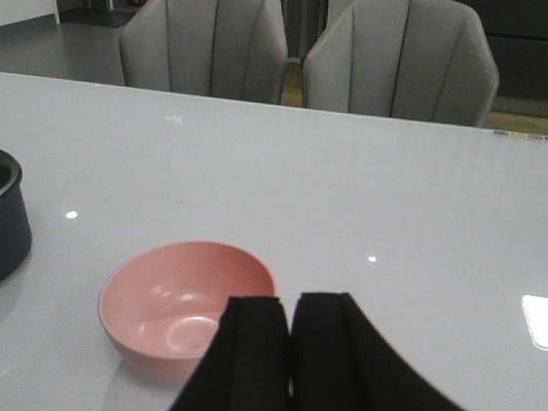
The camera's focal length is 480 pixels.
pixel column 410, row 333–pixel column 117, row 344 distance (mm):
249
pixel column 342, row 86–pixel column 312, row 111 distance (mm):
401
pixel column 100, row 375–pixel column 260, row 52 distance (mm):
1078
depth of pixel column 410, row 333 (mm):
429
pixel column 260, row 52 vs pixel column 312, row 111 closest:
pixel column 312, row 111
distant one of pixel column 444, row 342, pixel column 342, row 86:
pixel column 342, row 86
